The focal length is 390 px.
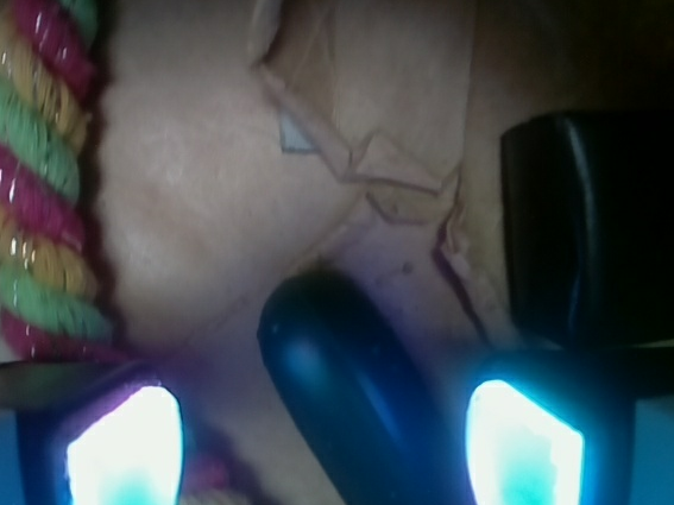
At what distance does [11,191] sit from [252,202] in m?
0.04

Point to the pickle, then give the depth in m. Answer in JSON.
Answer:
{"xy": [351, 401], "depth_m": 0.068}

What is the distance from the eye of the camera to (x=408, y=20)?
78 mm

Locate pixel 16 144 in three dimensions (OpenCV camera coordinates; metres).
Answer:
(-0.055, -0.018, 0.060)

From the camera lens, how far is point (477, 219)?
86 millimetres

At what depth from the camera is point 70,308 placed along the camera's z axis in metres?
0.07

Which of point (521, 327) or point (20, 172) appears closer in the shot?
point (20, 172)

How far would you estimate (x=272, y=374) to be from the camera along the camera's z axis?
0.238 feet

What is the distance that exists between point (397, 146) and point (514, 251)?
33 millimetres

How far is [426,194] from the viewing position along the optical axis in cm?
8.4

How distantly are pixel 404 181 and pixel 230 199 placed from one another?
0.04m

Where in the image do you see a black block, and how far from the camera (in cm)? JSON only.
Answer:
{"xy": [600, 227], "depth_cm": 6.7}

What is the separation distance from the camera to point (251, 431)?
0.09 m

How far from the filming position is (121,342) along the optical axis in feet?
0.26

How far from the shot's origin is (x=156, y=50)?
0.241 ft

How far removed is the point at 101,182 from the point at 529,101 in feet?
0.30

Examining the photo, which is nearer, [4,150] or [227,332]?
[4,150]

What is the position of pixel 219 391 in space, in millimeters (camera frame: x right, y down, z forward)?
(-26, 30, 84)
